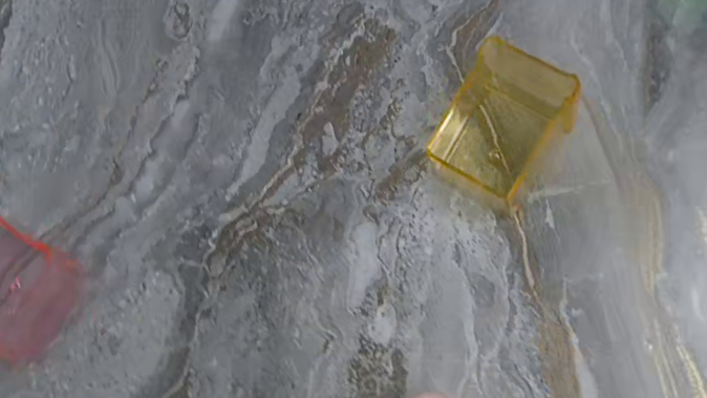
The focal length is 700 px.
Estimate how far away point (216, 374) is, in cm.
32.8
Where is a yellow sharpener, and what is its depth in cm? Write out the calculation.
Pixel: (518, 99)
Opposite edges: (472, 187), (541, 60)
Size in the image = sqrt((541 - 472)**2 + (187 - 60)**2) = 145 px
Physical size ~ 6.6 cm
Distance from the camera = focal length * physical size / size in the image = 700 * 6.6 / 145 = 31.9 cm
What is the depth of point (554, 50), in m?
0.336
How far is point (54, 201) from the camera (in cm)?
36.7
